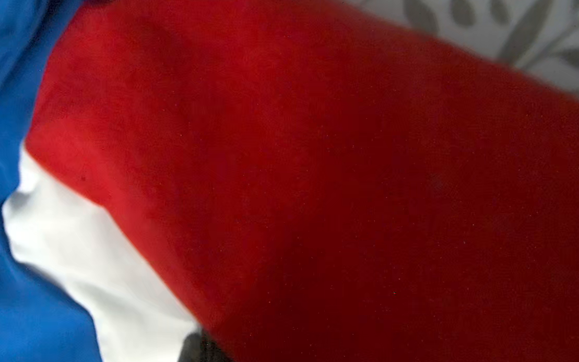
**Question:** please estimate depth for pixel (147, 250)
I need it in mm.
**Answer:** 81 millimetres.

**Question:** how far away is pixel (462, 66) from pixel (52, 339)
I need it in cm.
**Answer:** 12 centimetres.

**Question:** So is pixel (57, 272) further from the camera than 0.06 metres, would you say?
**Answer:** Yes.

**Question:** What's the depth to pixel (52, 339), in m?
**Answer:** 0.10 metres.

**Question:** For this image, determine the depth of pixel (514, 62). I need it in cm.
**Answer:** 7 centimetres.

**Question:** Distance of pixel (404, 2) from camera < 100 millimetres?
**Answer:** Yes.

